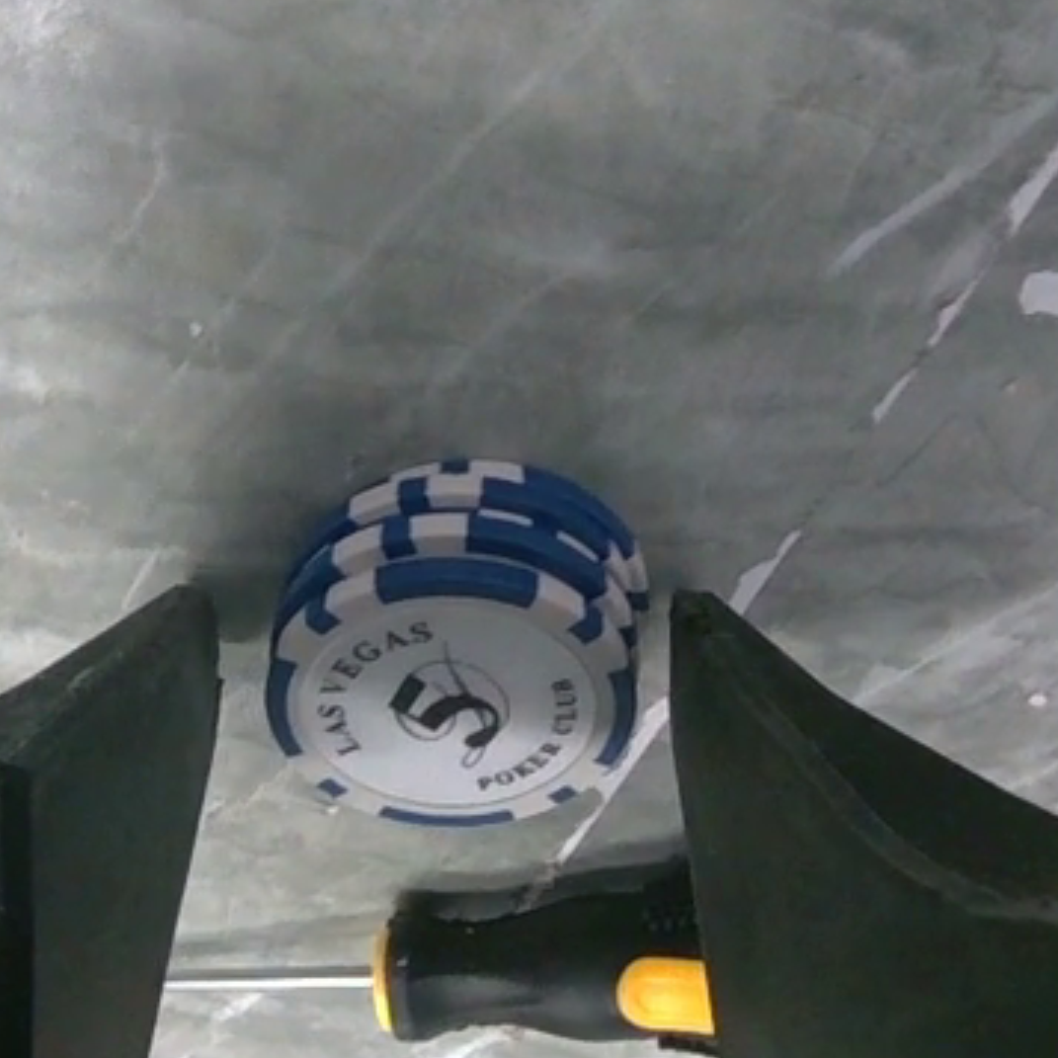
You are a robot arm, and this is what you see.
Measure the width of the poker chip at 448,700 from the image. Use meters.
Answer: It's about 0.037 m across.
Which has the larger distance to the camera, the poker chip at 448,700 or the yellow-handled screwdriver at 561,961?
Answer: I'd go with the yellow-handled screwdriver.
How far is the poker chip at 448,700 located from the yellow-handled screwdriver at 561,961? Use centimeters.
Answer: It's about 6.0 cm.
